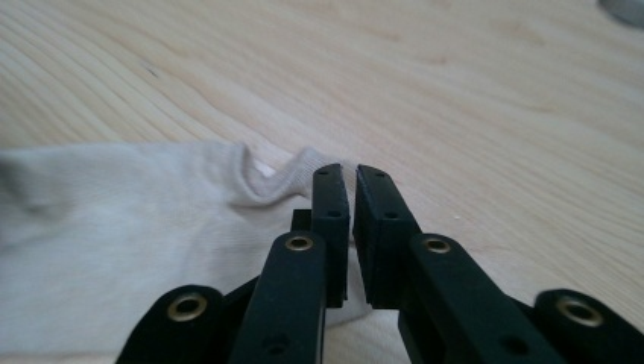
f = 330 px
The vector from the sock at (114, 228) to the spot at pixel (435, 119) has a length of 157 mm.
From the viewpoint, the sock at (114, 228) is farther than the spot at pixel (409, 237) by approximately 56 mm.
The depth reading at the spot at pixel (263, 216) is 138 mm.
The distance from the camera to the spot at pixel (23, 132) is 149 mm.
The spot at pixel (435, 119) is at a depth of 174 mm.
